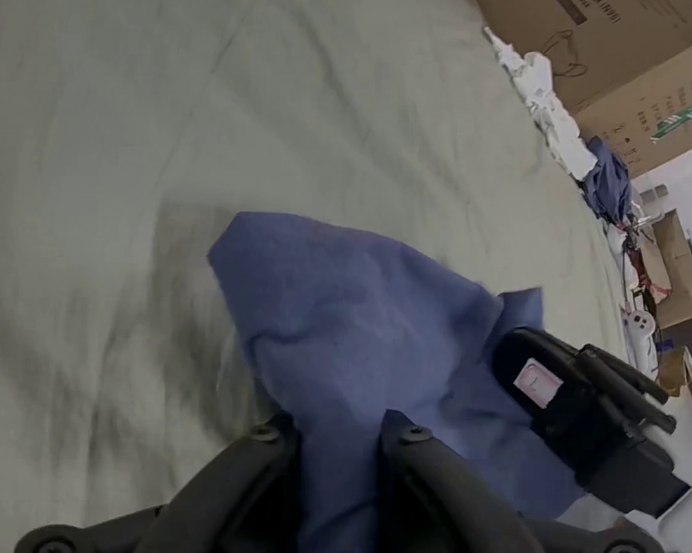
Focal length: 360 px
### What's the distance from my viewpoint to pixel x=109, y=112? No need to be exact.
The depth of pixel x=109, y=112 is 14 cm.

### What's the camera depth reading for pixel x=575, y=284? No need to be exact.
The estimated depth of pixel x=575, y=284 from the camera is 42 cm.

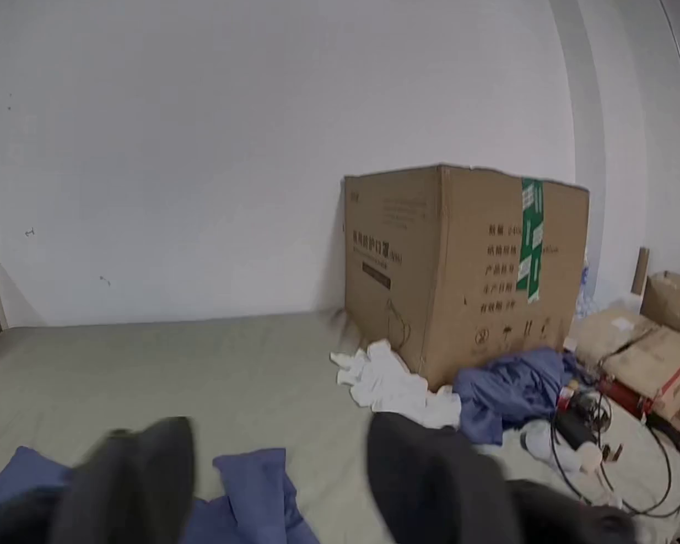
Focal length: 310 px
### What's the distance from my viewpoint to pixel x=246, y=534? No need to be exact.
The depth of pixel x=246, y=534 is 31 cm.

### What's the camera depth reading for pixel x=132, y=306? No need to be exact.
The estimated depth of pixel x=132, y=306 from the camera is 99 cm.

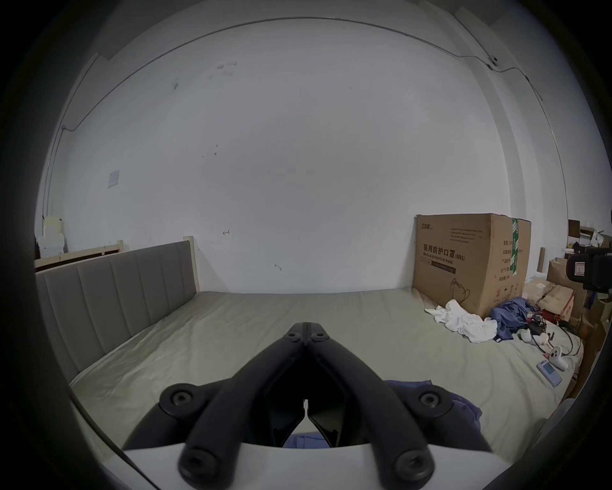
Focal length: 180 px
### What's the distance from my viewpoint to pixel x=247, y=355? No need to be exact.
The depth of pixel x=247, y=355 is 51 cm.

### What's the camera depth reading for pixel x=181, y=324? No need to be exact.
The estimated depth of pixel x=181, y=324 from the camera is 64 cm.

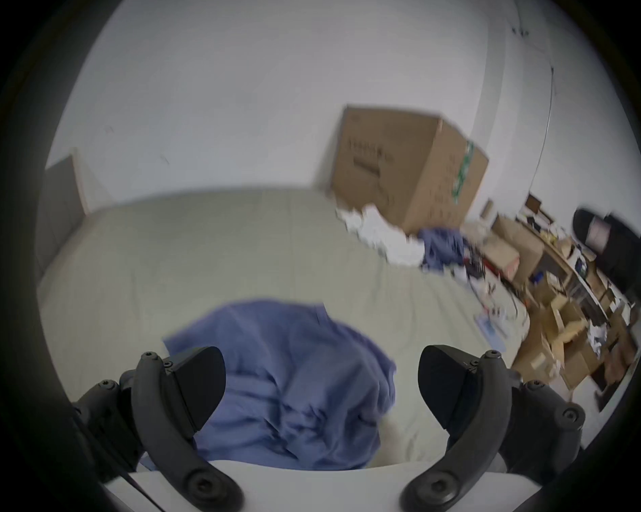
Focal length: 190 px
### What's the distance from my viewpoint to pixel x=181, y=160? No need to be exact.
The depth of pixel x=181, y=160 is 69 cm.

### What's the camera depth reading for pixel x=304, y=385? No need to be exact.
The estimated depth of pixel x=304, y=385 from the camera is 26 cm.

